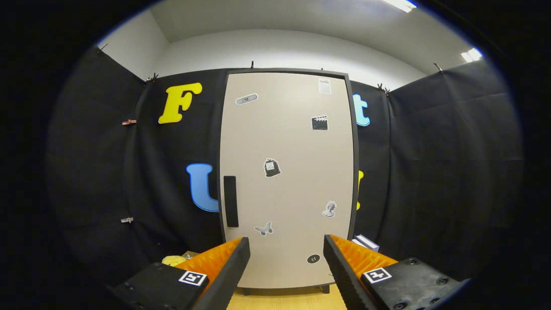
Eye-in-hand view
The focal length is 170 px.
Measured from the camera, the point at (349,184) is 40.5 cm away.
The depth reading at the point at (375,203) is 96.9 cm.
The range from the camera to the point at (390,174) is 101.1 cm.
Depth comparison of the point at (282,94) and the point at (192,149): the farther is the point at (192,149).
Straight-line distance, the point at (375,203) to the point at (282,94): 105.3 cm.
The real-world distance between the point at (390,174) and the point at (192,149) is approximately 134.4 cm.
